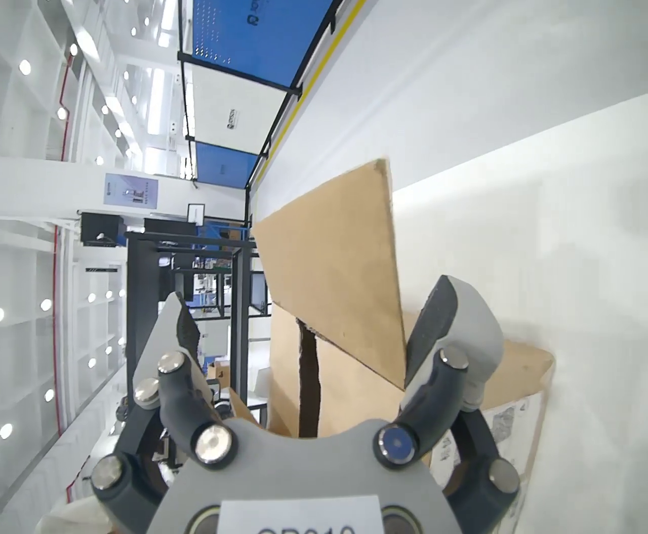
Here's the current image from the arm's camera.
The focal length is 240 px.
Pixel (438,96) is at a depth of 96 cm.
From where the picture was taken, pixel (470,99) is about 83 cm away.
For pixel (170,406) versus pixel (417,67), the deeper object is pixel (417,67).
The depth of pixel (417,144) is 106 cm.
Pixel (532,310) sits 20 cm from the camera.
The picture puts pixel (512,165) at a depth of 22 cm.
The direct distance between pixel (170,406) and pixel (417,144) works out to 126 cm.
